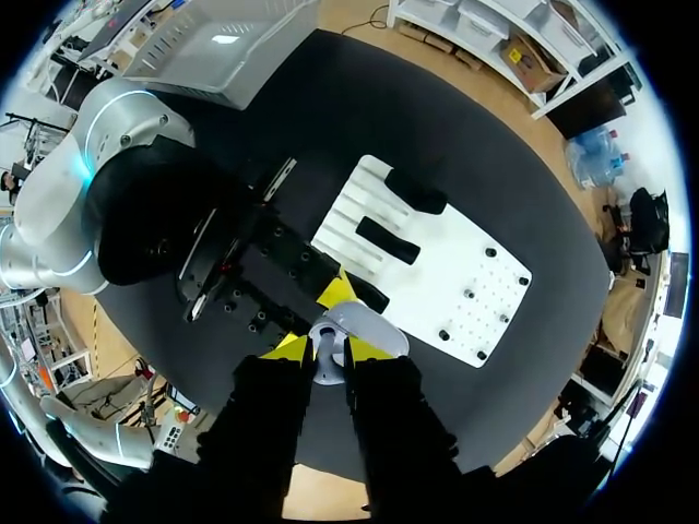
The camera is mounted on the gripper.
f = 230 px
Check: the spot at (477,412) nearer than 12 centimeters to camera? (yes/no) no
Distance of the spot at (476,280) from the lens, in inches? Estimated at 9.9 inches.
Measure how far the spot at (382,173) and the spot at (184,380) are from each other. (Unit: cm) Straight line: 43.6 centimeters.
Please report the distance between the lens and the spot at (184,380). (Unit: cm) It's about 28.3 centimeters away.
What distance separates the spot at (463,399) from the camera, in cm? That's 26.9 centimeters.
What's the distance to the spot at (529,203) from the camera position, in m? The spot at (529,203) sits about 0.248 meters away.
